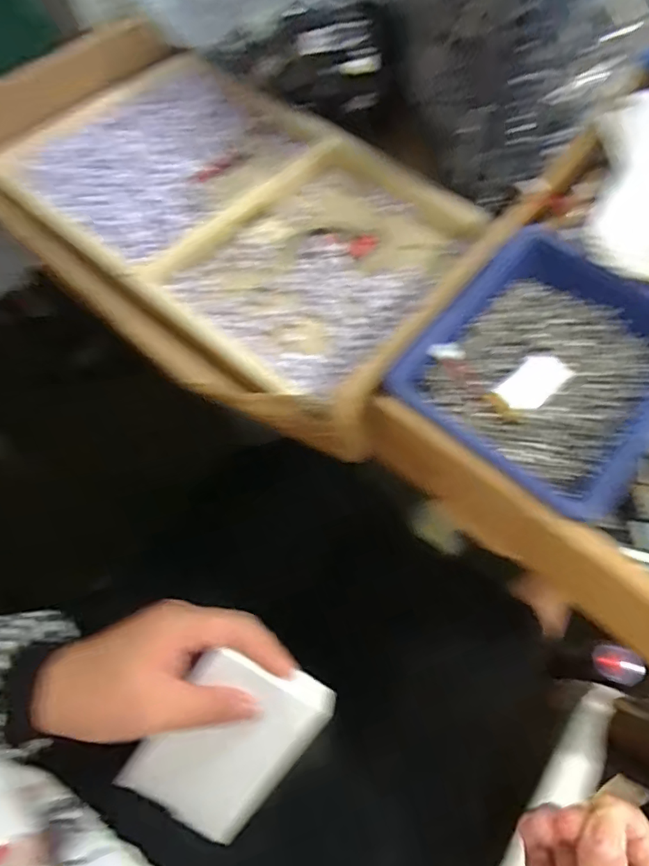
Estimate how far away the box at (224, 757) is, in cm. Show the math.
Endpoints: (299, 670), (187, 828)
Real span ≈ 11.3 cm
Span in pixels = sqrt((299 - 187)^2 + (828 - 670)^2) = 194 px
Focal length ≈ 510 px
Distance from the camera = focal length * real span / span in pixels = 510 * 11.3 / 194 = 29.7 cm
